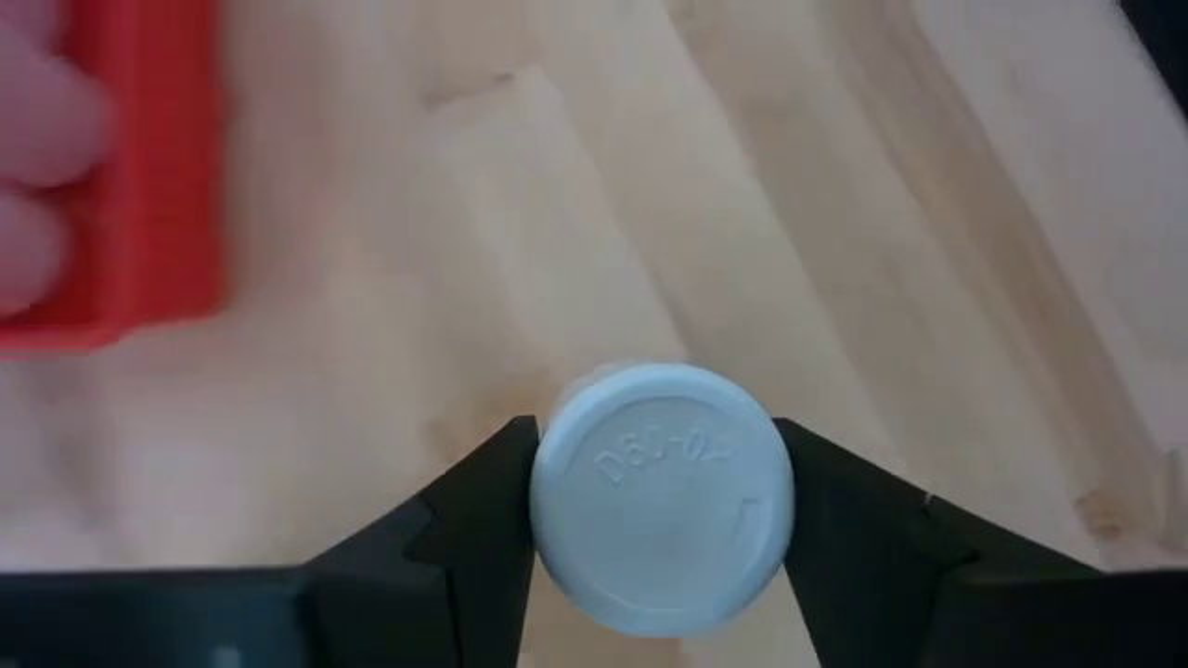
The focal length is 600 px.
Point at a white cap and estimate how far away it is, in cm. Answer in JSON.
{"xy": [661, 474], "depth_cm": 8.7}
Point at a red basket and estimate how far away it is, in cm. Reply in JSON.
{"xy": [142, 279], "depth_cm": 14.3}
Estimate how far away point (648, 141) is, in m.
0.201
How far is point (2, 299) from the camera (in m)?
0.171
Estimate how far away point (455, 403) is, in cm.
19.3
